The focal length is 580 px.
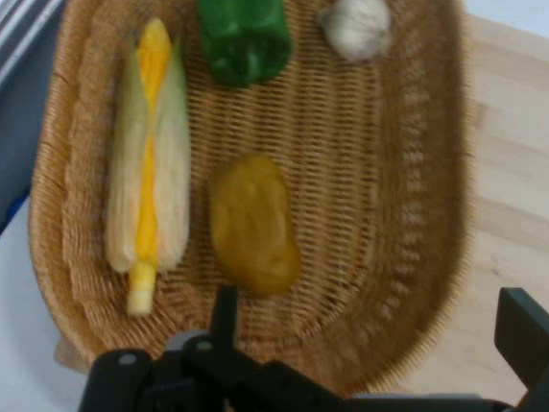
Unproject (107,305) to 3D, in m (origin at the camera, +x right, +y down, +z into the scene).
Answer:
(-0.108, 0.065, 0.378)

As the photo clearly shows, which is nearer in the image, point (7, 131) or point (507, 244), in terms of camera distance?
point (507, 244)

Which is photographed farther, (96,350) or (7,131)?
(7,131)

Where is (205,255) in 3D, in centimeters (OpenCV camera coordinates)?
(-4.8, 3.5, 40.5)

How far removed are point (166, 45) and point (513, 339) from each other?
0.327 metres

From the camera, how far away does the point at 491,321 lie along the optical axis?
0.396 m

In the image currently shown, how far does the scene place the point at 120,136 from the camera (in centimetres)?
38.0

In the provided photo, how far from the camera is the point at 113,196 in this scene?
0.366m

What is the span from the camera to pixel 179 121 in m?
0.393

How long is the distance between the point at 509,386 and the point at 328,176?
0.600 ft

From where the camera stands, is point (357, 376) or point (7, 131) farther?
point (7, 131)

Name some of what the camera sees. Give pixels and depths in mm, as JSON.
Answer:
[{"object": "basket", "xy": [431, 141], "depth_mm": 381}, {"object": "garlic bulb", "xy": [356, 22], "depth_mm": 401}, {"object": "green bell pepper", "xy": [241, 21], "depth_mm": 382}, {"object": "yellow-brown potato", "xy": [253, 222], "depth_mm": 361}]

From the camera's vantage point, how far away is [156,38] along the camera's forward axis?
412 mm

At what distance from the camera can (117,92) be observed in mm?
422

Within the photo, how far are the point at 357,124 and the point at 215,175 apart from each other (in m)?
0.117

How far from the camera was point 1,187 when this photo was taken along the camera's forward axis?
0.614 m

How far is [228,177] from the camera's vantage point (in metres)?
0.370

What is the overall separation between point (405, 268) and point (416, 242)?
0.018 metres
